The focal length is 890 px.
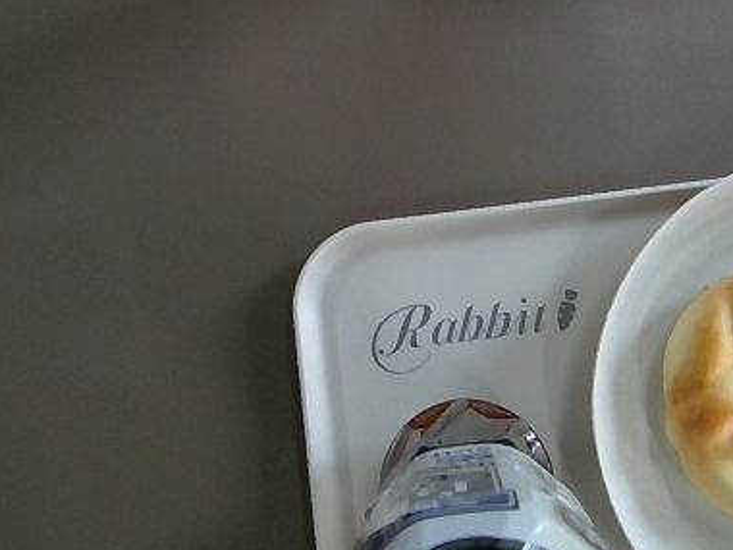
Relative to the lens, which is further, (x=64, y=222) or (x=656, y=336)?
(x=64, y=222)

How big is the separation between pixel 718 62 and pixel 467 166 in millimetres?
117

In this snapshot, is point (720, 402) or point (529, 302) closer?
point (720, 402)

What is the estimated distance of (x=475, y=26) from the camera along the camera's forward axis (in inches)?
15.09

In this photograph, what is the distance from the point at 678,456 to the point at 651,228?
9.3cm

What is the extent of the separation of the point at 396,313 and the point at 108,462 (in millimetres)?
134

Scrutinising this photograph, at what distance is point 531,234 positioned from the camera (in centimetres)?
37.2

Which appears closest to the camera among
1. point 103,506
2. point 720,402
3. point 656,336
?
point 720,402

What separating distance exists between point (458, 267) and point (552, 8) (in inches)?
4.77

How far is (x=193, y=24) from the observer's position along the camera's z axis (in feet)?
1.30

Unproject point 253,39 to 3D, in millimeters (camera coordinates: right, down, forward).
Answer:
(-50, -104, 392)

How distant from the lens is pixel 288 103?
15.28 inches

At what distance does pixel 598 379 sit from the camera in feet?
1.12

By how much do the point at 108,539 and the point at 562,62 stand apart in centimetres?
27.6

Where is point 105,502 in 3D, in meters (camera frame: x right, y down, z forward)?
(-0.107, 0.093, 0.379)

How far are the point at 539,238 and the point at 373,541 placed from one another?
0.20 meters

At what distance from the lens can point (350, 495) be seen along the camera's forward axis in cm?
36.9

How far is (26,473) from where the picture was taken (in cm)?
38.4

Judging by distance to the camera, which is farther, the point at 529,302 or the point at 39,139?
the point at 39,139

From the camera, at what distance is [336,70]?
15.25 inches

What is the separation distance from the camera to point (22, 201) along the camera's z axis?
1.296 ft

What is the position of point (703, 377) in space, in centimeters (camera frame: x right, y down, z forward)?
(12.7, 3.9, 33.4)

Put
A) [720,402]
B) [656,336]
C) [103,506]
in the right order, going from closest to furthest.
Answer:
[720,402] → [656,336] → [103,506]
